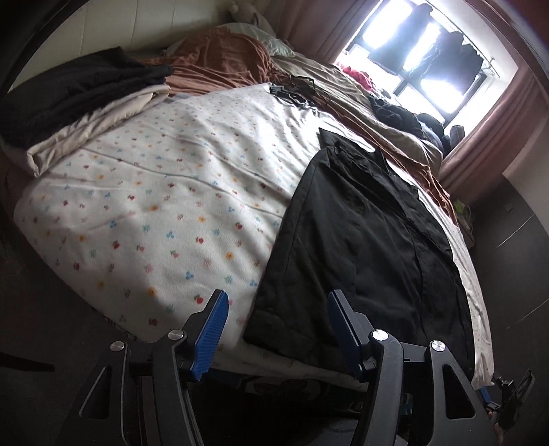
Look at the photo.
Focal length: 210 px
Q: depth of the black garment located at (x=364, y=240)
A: 28.6 centimeters
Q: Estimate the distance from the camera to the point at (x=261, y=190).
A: 26.7 centimeters
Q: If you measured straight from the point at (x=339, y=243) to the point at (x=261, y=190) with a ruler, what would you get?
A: 12.0 centimeters
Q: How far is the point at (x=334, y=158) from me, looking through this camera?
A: 41.7 centimeters
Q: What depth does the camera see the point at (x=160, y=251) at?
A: 15.7 centimeters
